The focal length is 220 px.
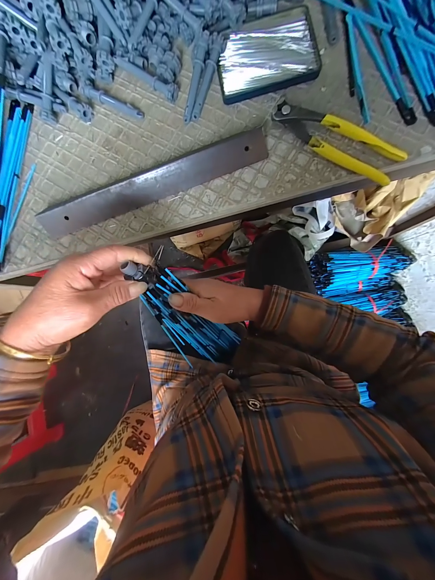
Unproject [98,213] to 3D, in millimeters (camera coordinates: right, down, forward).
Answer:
(-165, -105, 309)

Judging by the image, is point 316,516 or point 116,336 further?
point 116,336

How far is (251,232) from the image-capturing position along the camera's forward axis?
92.7 cm

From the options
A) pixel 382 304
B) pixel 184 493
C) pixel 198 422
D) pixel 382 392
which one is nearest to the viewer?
pixel 184 493

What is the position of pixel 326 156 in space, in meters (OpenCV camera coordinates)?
(0.137, -0.167, 0.280)

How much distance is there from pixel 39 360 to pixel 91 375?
1.088 meters

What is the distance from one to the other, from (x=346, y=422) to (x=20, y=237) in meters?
0.462

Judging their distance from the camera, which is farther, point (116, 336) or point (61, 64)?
point (116, 336)

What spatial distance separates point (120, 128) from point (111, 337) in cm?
98.4

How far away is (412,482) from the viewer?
134mm

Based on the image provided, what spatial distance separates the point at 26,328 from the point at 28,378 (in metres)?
0.051

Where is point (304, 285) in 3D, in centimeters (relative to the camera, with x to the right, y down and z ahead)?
(17.5, -0.9, 44.9)

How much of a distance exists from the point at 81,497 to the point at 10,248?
1.645 feet

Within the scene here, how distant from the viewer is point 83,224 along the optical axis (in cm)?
31.5

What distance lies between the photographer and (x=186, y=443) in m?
0.199

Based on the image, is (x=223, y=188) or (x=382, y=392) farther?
(x=223, y=188)

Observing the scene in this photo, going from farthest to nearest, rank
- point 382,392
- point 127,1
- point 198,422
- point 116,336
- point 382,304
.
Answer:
point 116,336, point 382,304, point 127,1, point 382,392, point 198,422

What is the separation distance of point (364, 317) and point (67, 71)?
1.677ft

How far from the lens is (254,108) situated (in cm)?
29.9

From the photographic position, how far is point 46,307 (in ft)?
0.612

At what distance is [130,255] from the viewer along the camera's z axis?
22.6 centimetres

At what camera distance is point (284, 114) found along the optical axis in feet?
0.920

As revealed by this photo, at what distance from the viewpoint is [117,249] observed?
21.7 cm
